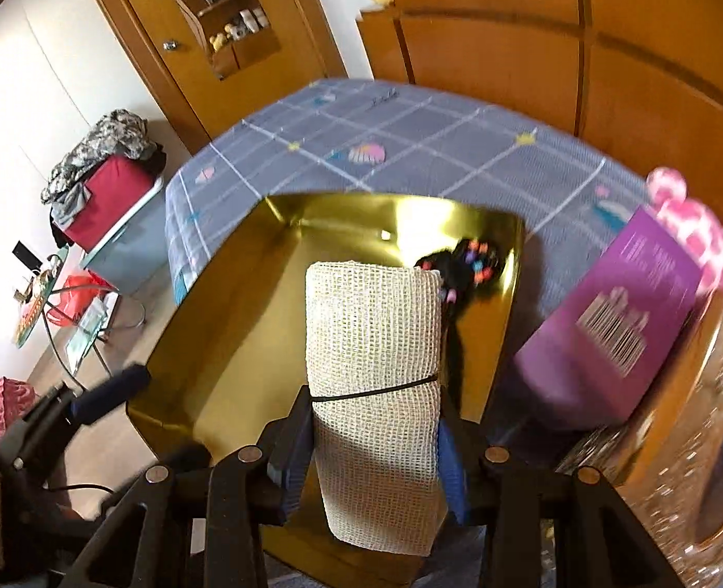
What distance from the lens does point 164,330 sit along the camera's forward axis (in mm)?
261

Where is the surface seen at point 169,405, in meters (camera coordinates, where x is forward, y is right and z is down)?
(0.264, -0.193, 0.108)

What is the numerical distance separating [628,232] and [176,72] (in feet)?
6.14

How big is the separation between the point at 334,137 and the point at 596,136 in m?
0.40

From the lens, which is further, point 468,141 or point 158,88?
point 158,88

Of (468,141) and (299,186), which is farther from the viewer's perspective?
(299,186)

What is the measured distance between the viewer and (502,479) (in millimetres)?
65

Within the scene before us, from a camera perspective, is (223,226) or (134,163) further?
(134,163)

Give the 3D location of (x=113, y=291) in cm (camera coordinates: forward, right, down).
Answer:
(127.8, -127.8, -3.1)

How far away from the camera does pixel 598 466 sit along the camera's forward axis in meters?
0.09

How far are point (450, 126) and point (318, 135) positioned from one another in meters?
0.23

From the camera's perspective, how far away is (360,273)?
102mm

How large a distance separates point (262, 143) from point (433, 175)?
392 mm

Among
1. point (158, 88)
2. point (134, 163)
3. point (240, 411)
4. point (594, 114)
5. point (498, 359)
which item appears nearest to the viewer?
point (498, 359)

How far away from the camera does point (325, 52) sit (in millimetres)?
1487

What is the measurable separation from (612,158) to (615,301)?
36.1cm

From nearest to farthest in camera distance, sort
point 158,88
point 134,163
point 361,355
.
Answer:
1. point 361,355
2. point 134,163
3. point 158,88

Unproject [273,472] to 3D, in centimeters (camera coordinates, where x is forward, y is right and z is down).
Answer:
(7.1, -2.3, 4.6)

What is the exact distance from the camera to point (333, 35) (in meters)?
1.42

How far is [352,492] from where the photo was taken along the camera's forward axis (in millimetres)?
100

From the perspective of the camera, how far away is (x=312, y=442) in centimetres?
10.1

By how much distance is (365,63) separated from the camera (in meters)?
1.44

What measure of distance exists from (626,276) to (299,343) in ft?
0.81
